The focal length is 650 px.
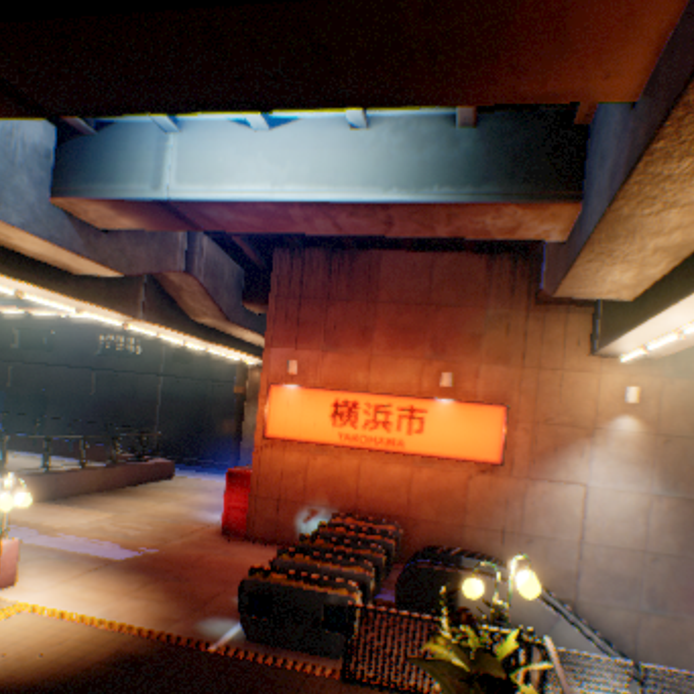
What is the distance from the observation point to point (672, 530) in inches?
669

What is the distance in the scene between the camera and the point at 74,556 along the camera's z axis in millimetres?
14554

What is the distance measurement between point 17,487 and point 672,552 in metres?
19.0

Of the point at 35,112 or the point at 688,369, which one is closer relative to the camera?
the point at 35,112

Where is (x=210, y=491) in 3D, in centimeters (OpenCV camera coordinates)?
(-617, 650, 2812)

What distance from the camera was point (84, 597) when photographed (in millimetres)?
11740

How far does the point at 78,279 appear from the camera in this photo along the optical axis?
15946 millimetres

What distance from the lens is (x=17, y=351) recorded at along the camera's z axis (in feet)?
160

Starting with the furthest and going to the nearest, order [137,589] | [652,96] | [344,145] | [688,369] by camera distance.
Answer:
[688,369] → [137,589] → [344,145] → [652,96]

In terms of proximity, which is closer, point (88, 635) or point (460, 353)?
point (88, 635)

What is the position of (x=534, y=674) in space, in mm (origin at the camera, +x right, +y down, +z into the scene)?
(3105, 5539, 10839)

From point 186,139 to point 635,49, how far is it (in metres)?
8.03

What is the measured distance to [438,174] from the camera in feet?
37.0

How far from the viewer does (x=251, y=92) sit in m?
7.84

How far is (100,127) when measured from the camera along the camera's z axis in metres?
12.6

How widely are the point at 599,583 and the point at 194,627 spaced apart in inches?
439

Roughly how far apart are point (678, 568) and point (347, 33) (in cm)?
1578

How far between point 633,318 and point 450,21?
8.41 metres

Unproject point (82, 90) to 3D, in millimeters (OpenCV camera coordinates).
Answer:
(-3285, -3120, 8038)

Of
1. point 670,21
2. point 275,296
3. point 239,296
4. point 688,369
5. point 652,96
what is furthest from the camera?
point 239,296

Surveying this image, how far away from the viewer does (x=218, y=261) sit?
2117 centimetres

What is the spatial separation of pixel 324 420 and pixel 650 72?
1317cm
